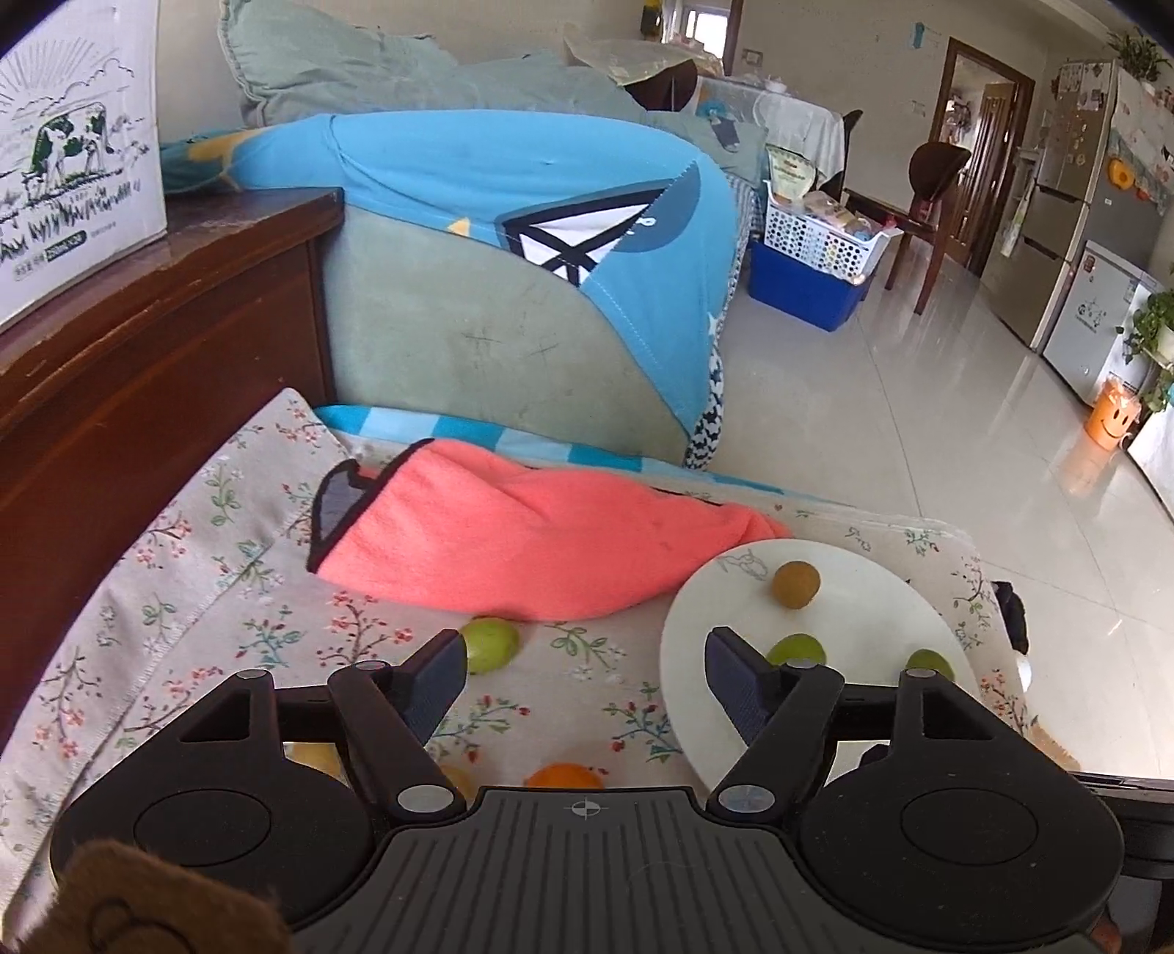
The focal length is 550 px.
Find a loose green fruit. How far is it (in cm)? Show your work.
Location: (491, 645)
Edges: (487, 617), (496, 669)
Size in the image = √((496 − 487)² + (669 − 617)²) = 53 px
Real size ≈ 2.6 cm
Distance = focal length × real size ÷ size in the image = 550 × 2.6 ÷ 53 = 27.0 cm
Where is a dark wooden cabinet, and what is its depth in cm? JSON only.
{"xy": [147, 352], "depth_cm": 22.9}
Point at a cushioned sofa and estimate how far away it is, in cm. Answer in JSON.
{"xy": [477, 345], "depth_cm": 40.3}
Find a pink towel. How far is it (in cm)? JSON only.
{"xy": [528, 543], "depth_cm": 30.1}
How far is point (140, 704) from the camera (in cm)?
20.8
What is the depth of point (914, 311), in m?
2.016
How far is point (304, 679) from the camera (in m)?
0.241
